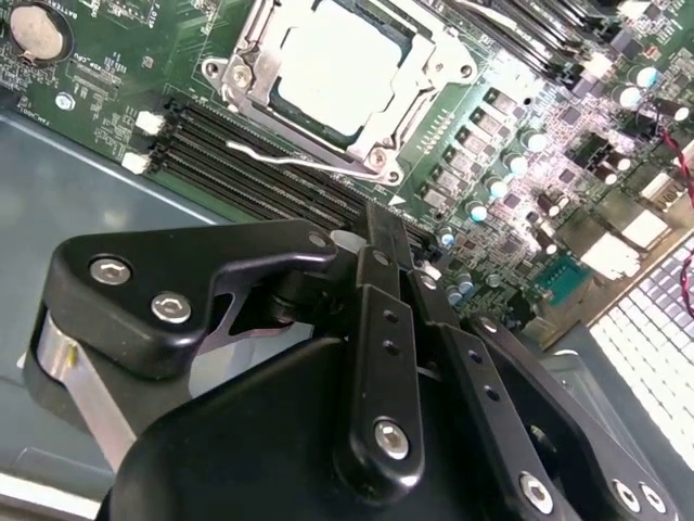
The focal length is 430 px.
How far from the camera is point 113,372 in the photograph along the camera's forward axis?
0.227 ft

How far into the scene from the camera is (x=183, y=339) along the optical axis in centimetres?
6.9

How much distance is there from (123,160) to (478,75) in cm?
15.9

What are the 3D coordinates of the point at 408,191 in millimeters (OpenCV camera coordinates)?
(31, -33, 213)

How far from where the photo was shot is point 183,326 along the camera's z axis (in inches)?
2.77

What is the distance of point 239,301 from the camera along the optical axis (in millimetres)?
97

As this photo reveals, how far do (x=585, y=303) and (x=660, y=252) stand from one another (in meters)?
0.041

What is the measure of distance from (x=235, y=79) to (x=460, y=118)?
3.95 inches

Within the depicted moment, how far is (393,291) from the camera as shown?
0.346ft

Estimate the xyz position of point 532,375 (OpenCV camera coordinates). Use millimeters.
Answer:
(45, 28, 101)

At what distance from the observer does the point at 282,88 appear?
0.181 metres

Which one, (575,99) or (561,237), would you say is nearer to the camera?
(575,99)

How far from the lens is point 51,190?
17.4 cm

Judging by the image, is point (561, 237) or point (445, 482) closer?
point (445, 482)

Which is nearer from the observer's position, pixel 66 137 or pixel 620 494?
pixel 620 494

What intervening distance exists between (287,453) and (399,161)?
6.52 inches

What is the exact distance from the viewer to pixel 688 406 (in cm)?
15.7
